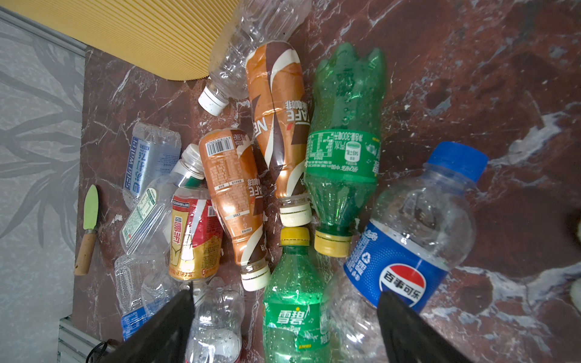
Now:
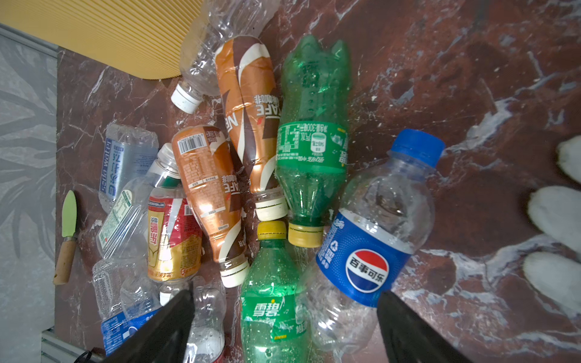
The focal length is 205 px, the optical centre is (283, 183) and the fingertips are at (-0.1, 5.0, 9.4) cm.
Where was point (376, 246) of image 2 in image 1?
[412, 261]
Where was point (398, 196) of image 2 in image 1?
[436, 210]
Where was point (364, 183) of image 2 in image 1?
[400, 195]
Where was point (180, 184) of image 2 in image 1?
[203, 185]
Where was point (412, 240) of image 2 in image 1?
[452, 257]
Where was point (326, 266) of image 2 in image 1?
[357, 277]
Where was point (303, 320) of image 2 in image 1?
[327, 330]
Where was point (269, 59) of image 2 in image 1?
[299, 65]
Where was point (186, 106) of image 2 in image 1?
[212, 108]
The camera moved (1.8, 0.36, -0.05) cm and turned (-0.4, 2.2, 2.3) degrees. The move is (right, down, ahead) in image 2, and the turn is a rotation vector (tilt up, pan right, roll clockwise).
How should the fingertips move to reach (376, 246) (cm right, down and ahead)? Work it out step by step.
Match in image 1: (412, 261)
Lens distortion: small
With the camera's turn undone = (412, 261) rotated by (0.4, -2.2, -2.3) degrees = (404, 253)
Shift in x = 404 - 376 = 28 px
Pixels from centre = 404 - 283 = 121 px
Depth = (focal length × move right - pixels from centre × move ahead) / shift = (205 × 1.8 - 121 × (-0.05)) / 28 = (369 - (-6.05)) / 28 = 375.05 / 28 = 13.4 cm
Right of the camera ≈ 6.1 cm
Down from the camera ≈ 3.9 cm
From the fingertips = (right, down, depth) - fingertips = (6.1, 3.9, 13.4) - (-0.1, 5.0, 9.4) = (6.2, -1.1, 4.0) cm
Is that point where the fingertips would close? no
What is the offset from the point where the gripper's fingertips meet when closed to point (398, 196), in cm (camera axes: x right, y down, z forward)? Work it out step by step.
Match in image 1: (436, 210)
Lens distortion: small
With the camera's turn undone = (436, 210) rotated by (0.4, -2.2, -2.3) degrees = (425, 202)
Shift in x = 425 - 398 = 27 px
Pixels from centre = 425 - 283 = 142 px
Depth = (focal length × move right - pixels from centre × move ahead) / shift = (205 × 1.8 - 142 × (-0.05)) / 27 = (369 - (-7.1)) / 27 = 376.1 / 27 = 13.9 cm
Right of the camera = (x - centre x) × depth / focal length = (398 - 283) × 13.9 / 205 = 7.8 cm
Down from the camera = (y - centre y) × depth / focal length = (196 - 183) × 13.9 / 205 = 0.9 cm
From the fingertips = (right, down, depth) - fingertips = (7.8, 0.9, 13.9) - (-0.1, 5.0, 9.4) = (7.9, -4.1, 4.5) cm
Is that point where the fingertips would close? no
